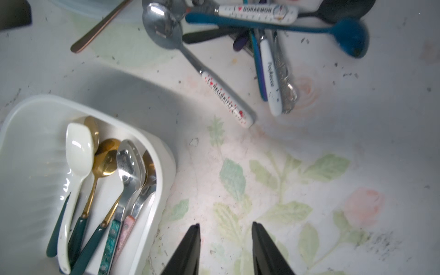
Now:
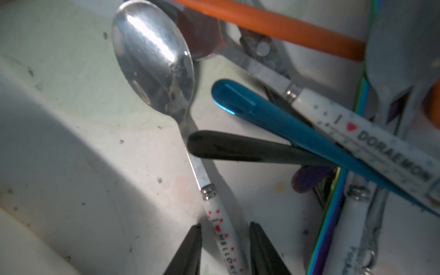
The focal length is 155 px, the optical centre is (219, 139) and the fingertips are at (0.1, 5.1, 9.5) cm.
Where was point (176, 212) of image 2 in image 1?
[191, 94]
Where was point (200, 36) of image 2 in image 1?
[177, 9]
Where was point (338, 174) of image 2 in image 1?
[251, 35]
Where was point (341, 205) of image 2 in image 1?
[259, 49]
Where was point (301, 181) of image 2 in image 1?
[236, 45]
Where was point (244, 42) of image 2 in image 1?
[194, 2]
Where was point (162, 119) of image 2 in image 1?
[172, 53]
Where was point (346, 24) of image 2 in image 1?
out of view
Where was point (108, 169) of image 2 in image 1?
[155, 86]
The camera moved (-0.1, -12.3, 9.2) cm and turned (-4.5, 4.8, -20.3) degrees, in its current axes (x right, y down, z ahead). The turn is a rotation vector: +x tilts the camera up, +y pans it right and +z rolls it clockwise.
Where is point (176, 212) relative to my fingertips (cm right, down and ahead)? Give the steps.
In image 1: (191, 94)
Lens distortion: small
Corrected for the turn = (191, 94) rotated by (4.5, -4.8, 20.3) degrees = (197, 70)
Shift in y = 70 - 212 = -142 px
Pixels from centre = 70 - 139 = -69 px
Depth = (focal length * move down - pixels from centre * move ahead) / shift = (155 * (-12.3) - (-69) * 9.2) / (-142) = (-1906.5 - (-634.8)) / (-142) = -1271.7 / (-142) = 9.0 cm
Right of the camera: about -2.5 cm
Down from the camera: about 4.0 cm
From the fingertips = (right, down, depth) - fingertips = (-2.5, 4.0, 9.0) - (0.1, 5.1, 9.5) = (-2.6, -1.1, -0.5) cm
Between the fingers? maybe
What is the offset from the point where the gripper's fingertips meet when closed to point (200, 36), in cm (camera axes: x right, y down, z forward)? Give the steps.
In image 1: (177, 9)
Lens distortion: small, but non-square pixels can throw off triangulation
Estimated depth: about 7.9 cm
Right of the camera: about -1.0 cm
Down from the camera: about -4.9 cm
From the fingertips = (right, down, depth) - fingertips = (-1.0, -4.9, 7.9) - (0.1, 5.1, 9.5) = (-1.1, -10.0, -1.6) cm
Between the fingers? no
